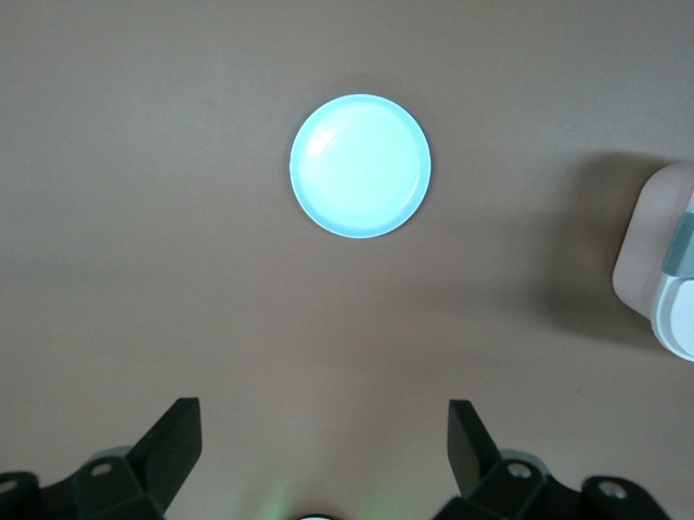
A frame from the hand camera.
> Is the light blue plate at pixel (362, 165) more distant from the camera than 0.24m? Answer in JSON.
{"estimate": true}
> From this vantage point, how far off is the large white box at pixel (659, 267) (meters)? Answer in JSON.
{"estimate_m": 0.462}
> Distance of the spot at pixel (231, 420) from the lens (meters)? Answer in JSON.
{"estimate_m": 0.670}
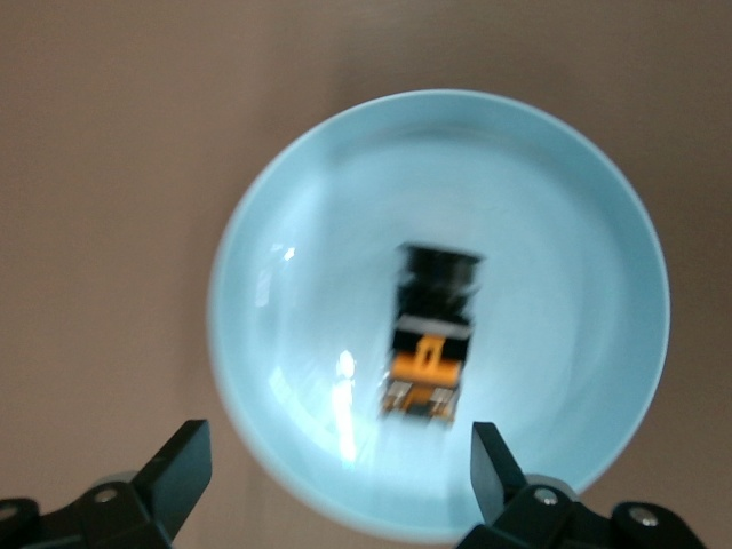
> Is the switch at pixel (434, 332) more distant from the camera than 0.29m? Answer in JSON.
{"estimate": false}
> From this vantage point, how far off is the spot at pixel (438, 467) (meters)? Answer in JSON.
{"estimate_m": 0.199}
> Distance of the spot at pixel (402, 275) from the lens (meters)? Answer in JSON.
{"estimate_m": 0.186}
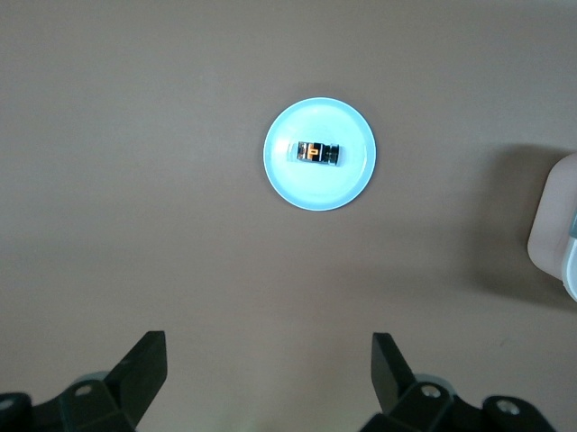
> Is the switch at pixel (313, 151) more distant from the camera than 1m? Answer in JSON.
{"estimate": false}
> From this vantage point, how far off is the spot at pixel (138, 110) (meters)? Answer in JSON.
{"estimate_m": 0.615}
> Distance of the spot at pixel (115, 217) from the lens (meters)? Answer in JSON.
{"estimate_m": 0.646}
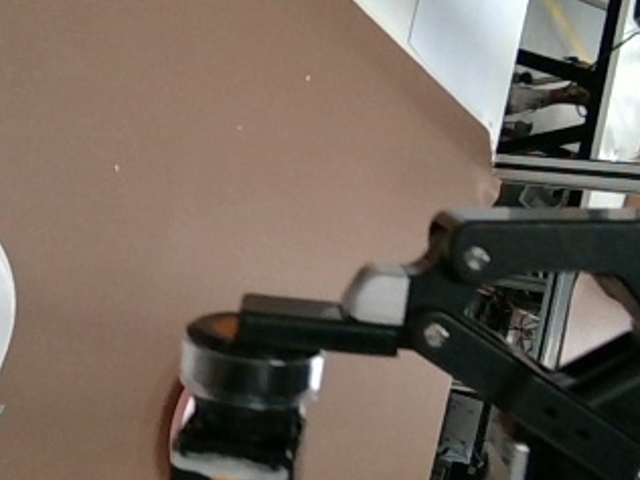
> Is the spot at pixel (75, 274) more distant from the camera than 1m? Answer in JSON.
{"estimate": false}
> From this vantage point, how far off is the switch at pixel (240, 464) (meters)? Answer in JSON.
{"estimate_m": 0.137}
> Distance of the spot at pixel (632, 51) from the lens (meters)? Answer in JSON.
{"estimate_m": 2.088}
